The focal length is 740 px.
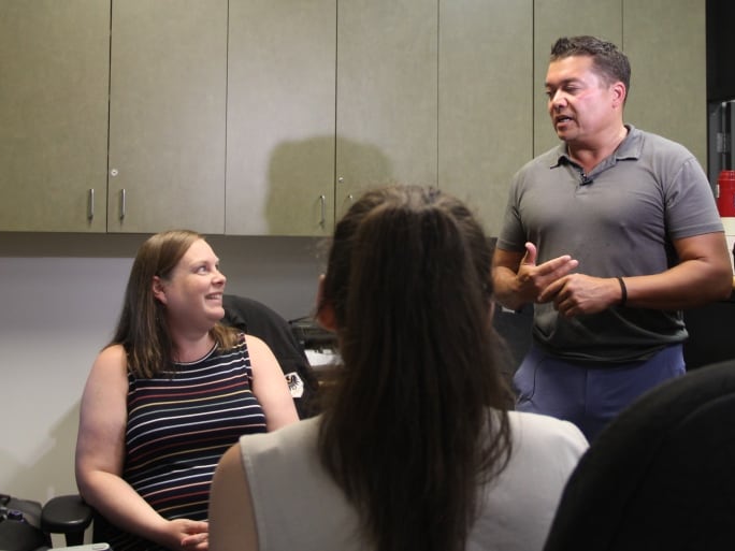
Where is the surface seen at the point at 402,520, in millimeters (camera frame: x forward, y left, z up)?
(716, -34, -237)

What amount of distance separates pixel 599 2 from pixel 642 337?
5.50 feet

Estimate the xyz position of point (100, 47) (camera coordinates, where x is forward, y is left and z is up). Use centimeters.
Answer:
(240, 86, 73)

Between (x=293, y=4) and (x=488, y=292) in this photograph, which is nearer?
(x=488, y=292)

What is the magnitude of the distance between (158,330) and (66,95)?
1.01 metres

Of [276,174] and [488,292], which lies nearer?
[488,292]

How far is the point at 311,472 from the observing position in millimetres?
725

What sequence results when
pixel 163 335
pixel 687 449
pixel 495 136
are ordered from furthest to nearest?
pixel 495 136 > pixel 163 335 > pixel 687 449

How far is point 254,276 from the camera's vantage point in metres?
2.91

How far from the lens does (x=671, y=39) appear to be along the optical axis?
2931 millimetres

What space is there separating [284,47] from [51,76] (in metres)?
0.76

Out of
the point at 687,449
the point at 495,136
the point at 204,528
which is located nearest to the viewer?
the point at 687,449

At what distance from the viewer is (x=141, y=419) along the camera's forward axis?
1684 mm

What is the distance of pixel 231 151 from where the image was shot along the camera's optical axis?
8.27ft

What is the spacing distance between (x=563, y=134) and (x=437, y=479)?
1320mm

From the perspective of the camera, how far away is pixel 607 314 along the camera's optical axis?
1736mm

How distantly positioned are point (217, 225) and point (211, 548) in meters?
1.83

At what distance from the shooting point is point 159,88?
245cm

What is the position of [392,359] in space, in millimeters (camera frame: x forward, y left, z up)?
(738, -25, -84)

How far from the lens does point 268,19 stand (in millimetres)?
2548

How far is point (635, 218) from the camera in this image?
171cm

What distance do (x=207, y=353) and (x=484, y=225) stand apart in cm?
115

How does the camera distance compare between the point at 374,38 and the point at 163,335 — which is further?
the point at 374,38
